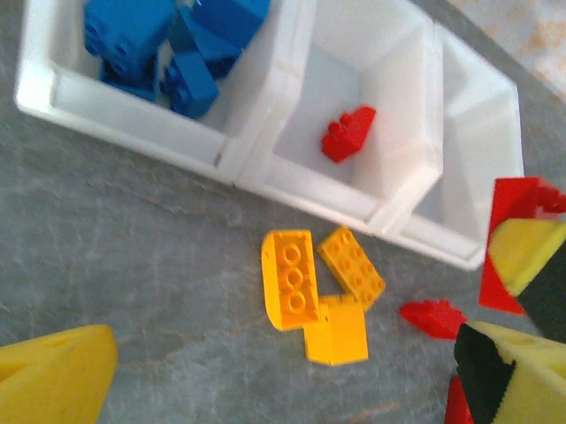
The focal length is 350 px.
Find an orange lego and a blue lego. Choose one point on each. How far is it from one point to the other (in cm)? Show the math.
Orange lego: pixel (345, 256), depth ≈ 27.6 cm
Blue lego: pixel (189, 84), depth ≈ 21.5 cm
Offset across the image ≈ 15.7 cm
Depth offset = 27.6 - 21.5 = 6.1 cm
Total distance = √(offset across the image² + depth offset²) = √(15.7² + 6.1²) = 16.8 cm
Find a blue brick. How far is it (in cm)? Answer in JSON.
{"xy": [234, 19], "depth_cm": 21.9}
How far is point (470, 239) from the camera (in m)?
0.300
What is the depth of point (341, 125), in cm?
28.3
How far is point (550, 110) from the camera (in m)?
0.563
